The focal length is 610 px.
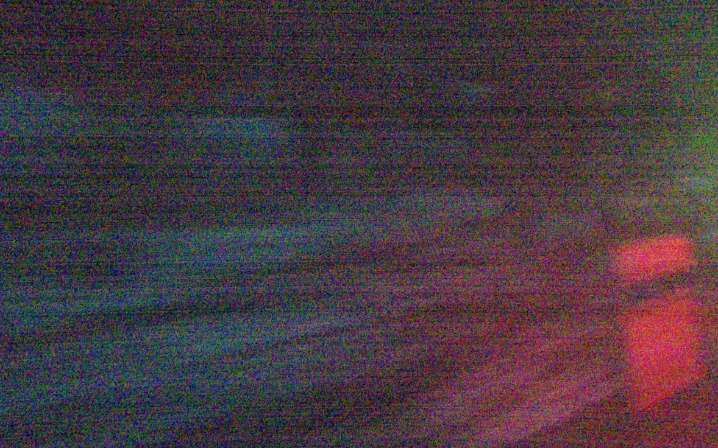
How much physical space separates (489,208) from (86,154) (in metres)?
3.26

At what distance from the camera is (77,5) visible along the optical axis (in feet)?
12.3

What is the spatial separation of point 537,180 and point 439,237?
2.48 m

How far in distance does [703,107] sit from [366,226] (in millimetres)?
9452

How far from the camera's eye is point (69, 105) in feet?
15.9

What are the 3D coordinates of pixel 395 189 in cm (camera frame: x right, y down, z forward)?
(31, -29, 511)

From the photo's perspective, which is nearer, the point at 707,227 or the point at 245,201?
the point at 245,201

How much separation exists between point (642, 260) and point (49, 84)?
209 inches

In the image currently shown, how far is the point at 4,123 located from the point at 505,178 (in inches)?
193

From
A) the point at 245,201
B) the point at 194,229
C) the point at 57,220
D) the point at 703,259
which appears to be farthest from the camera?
the point at 703,259

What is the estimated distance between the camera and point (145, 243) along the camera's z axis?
3.31 meters

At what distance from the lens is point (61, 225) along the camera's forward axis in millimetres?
3308

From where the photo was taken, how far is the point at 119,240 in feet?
11.0

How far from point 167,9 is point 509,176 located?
4.15 meters

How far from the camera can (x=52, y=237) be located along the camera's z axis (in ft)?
10.2

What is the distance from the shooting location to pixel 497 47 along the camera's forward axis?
703 cm

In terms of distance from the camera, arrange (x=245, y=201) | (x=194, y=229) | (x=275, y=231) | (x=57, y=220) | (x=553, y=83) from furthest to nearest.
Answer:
(x=553, y=83) → (x=245, y=201) → (x=275, y=231) → (x=194, y=229) → (x=57, y=220)

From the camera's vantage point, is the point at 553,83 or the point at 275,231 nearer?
the point at 275,231

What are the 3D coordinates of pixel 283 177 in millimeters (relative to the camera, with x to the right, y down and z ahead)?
(-704, -425, 5704)

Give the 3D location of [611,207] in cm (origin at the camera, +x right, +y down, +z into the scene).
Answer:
(260, -16, 613)

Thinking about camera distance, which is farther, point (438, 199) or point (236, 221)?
point (438, 199)

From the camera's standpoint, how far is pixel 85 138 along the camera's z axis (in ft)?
15.2

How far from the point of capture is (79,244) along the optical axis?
3.08 metres
